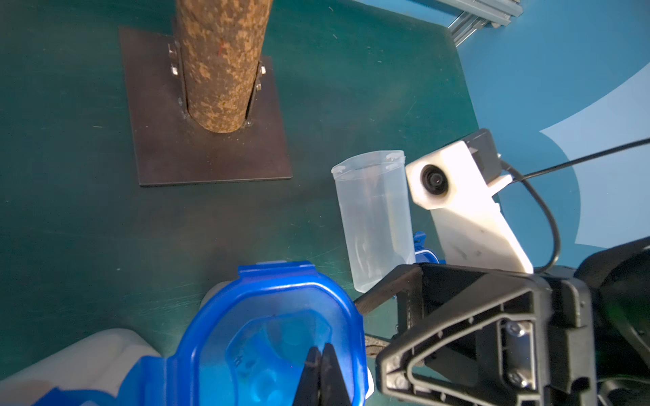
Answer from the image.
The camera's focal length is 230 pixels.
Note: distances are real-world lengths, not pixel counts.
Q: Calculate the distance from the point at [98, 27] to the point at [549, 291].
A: 36.6cm
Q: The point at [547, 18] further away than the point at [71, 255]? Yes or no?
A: Yes
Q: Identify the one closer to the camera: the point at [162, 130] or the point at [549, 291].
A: The point at [549, 291]
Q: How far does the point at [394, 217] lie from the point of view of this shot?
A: 22.5cm
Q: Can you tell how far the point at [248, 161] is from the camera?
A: 23.5cm
